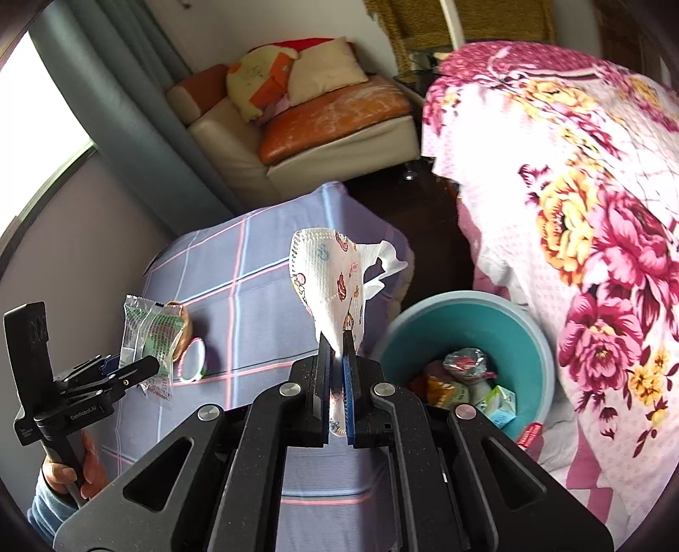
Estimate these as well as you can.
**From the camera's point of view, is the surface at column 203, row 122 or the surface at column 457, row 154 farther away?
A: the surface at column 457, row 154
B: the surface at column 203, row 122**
B

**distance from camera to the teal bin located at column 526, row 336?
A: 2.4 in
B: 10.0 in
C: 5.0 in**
B

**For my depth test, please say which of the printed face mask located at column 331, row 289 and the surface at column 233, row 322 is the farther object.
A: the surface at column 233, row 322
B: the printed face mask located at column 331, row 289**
A

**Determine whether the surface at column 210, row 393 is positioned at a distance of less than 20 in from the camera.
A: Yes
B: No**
A

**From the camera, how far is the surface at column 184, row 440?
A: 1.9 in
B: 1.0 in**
A

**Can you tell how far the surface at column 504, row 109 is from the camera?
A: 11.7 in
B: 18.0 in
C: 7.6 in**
A

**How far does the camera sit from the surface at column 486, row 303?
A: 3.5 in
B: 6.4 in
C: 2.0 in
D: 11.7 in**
D

